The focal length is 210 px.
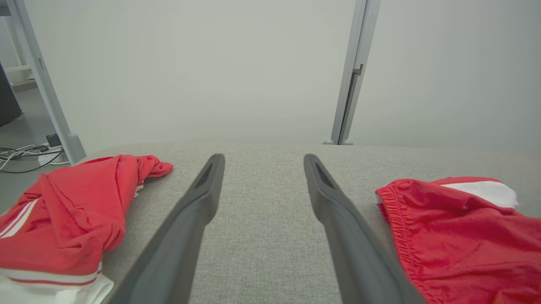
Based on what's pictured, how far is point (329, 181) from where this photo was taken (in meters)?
0.086

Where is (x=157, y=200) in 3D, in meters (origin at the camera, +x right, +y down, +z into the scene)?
(-0.151, 0.074, 0.275)

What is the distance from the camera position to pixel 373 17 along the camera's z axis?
0.574m

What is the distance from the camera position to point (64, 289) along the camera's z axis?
0.506ft

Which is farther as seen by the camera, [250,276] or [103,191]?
[103,191]

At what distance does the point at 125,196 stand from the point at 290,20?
0.587 m

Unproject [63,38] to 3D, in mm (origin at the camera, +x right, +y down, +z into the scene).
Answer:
(-639, -333, 598)

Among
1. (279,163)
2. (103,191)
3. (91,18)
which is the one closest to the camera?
(103,191)

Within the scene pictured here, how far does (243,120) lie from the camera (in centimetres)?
71.9

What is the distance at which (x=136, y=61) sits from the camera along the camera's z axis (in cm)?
63.2

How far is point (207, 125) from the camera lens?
73.1 centimetres

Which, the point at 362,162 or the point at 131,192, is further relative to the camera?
the point at 362,162

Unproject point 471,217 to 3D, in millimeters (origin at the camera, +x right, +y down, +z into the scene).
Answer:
(216, 77, 212)

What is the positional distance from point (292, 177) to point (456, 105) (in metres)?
0.725

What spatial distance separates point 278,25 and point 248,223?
21.99 inches

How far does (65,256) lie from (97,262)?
0.024 m

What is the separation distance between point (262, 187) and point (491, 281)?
0.841ft

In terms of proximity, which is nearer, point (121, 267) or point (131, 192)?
point (121, 267)

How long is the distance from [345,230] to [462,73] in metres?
0.862

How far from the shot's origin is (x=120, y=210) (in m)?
0.210

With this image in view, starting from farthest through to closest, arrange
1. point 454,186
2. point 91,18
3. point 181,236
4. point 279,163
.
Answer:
1. point 91,18
2. point 279,163
3. point 454,186
4. point 181,236

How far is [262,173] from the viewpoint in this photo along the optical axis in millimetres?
336

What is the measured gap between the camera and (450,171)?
1.170ft
